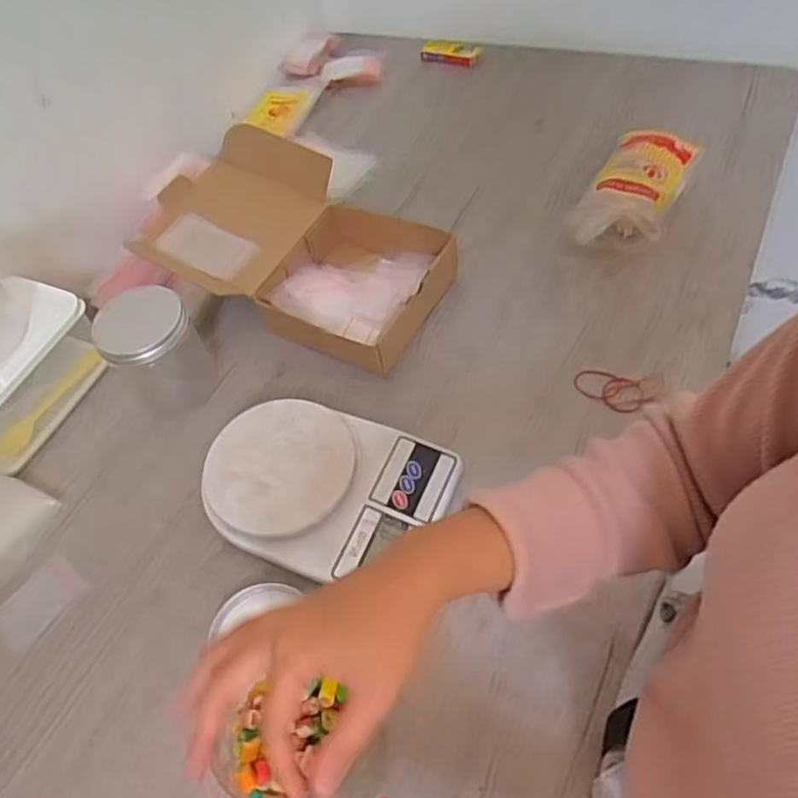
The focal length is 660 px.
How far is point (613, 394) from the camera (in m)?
0.593
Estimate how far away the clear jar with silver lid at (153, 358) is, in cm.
65.3
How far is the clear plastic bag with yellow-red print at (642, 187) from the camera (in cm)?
70.3
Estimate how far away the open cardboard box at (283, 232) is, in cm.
71.3
